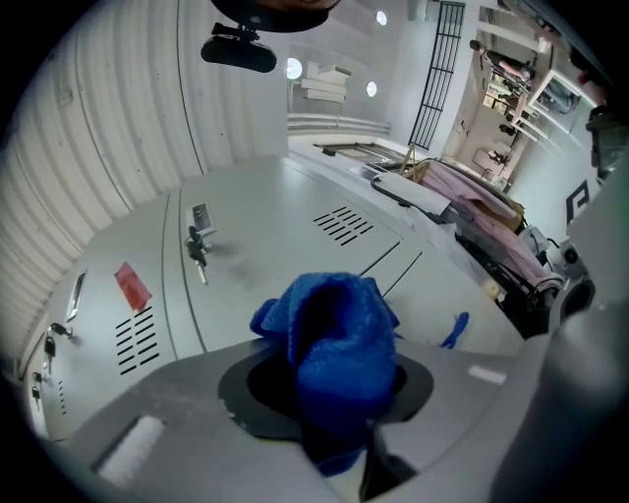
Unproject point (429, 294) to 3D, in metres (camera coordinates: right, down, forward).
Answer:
(0.119, 0.042, 0.132)

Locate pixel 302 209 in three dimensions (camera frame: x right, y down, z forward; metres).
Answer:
(-0.021, -0.063, 0.201)

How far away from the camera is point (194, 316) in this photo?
10.1cm

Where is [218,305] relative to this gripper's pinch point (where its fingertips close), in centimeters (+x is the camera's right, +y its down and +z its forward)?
(-9.4, -0.9, 0.2)

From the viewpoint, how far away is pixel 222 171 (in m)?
0.286

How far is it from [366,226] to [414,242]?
7.0 cm

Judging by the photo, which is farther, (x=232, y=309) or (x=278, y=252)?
(x=278, y=252)

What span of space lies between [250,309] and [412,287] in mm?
156

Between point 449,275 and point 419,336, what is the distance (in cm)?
9.8

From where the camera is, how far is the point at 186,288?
0.115 meters

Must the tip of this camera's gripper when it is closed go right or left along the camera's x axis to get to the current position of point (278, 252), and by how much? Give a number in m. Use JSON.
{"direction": "left", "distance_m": 0.049}

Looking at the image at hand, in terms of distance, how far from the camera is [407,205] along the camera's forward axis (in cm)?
63.8

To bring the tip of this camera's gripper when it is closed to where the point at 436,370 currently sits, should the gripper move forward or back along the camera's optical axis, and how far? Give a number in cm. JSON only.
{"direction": "back", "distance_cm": 7.0}

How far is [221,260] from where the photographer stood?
5.51 inches

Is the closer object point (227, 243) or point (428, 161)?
point (227, 243)

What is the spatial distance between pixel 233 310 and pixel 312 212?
15.1 cm

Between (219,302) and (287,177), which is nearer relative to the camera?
(219,302)

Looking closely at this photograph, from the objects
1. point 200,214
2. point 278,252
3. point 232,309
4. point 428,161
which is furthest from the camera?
point 428,161

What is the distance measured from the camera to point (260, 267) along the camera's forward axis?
13.9 cm

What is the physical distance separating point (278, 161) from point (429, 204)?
0.678 meters

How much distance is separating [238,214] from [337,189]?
16.8 centimetres

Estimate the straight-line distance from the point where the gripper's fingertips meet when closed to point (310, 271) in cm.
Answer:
5.1

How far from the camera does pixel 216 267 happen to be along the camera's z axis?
134 mm

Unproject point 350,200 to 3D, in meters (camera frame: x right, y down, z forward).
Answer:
(0.052, -0.086, 0.225)

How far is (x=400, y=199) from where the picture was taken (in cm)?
65.7

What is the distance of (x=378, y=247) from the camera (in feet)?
0.550

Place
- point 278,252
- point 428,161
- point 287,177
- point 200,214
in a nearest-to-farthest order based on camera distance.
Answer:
point 278,252, point 200,214, point 287,177, point 428,161
